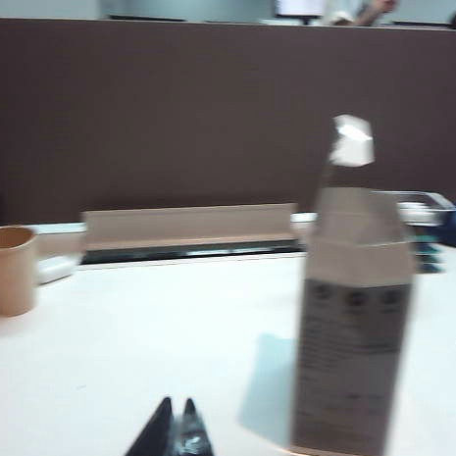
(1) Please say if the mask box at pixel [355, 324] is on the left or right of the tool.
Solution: Right.
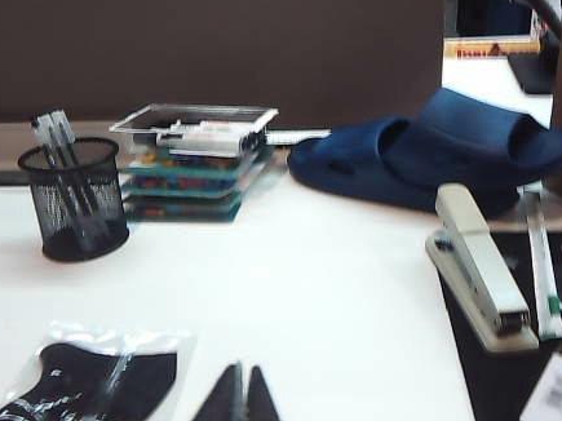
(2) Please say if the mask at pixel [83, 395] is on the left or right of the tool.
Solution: Left.
